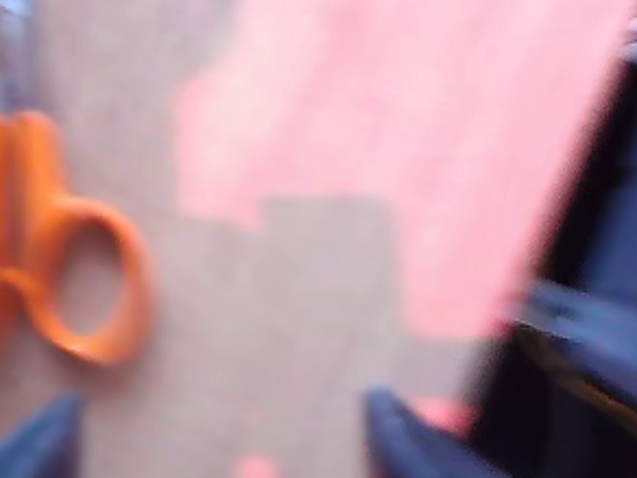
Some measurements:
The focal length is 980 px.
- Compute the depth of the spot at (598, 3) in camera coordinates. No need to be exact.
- I'd estimate 22cm.
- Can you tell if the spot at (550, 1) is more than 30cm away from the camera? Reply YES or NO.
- NO
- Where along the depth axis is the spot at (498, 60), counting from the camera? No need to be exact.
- Estimated at 21cm.
